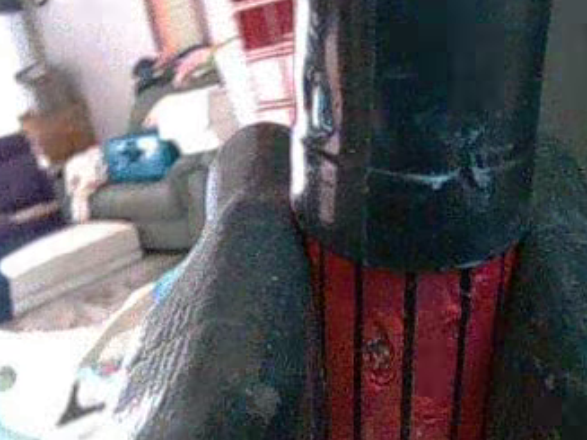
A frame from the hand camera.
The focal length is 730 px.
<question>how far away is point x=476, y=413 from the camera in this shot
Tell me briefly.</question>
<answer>Relative to the camera, point x=476, y=413 sits at a depth of 7.7 cm.</answer>
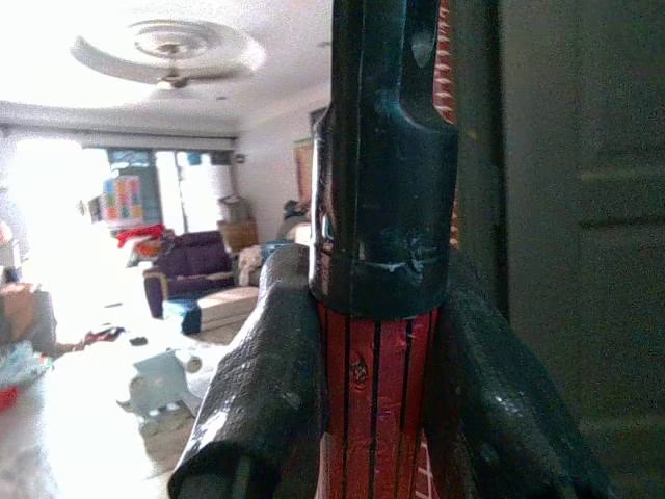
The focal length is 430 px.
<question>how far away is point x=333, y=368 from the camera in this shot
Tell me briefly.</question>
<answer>Relative to the camera, point x=333, y=368 sits at a depth of 7.0 cm.</answer>
